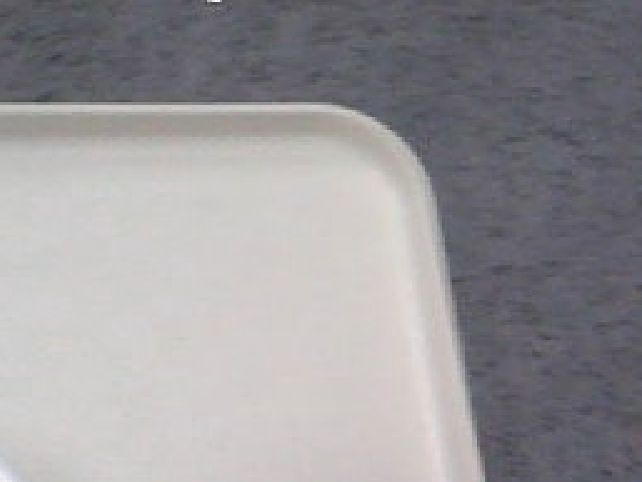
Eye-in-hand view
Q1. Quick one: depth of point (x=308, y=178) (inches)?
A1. 15.5 in

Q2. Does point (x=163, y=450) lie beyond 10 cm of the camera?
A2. Yep

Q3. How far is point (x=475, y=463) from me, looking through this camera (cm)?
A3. 35.6 cm

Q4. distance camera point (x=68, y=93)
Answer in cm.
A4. 38.8 cm

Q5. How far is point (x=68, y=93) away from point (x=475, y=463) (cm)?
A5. 16.6 cm

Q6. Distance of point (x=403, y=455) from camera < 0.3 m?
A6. Nope

